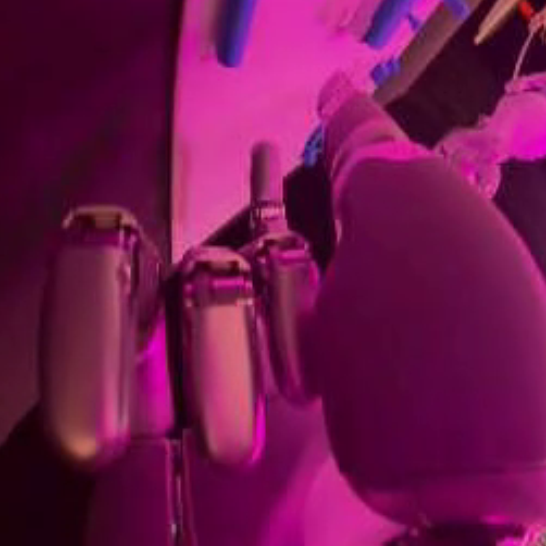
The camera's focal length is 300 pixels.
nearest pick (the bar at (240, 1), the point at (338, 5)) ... the bar at (240, 1)
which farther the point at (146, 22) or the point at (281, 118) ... the point at (281, 118)
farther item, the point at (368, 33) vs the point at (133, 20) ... the point at (368, 33)
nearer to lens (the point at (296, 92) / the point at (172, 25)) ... the point at (172, 25)
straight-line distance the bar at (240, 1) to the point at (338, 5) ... 97 millimetres
